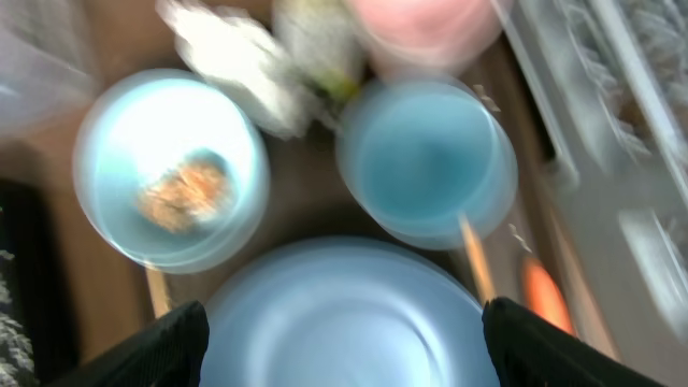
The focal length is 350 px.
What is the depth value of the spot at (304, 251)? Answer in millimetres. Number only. 256
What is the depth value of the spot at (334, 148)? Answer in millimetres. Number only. 260
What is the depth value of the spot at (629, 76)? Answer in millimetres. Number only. 155
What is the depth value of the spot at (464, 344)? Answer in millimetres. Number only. 234
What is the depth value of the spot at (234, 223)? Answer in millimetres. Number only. 248
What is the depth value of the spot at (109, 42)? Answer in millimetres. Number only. 288
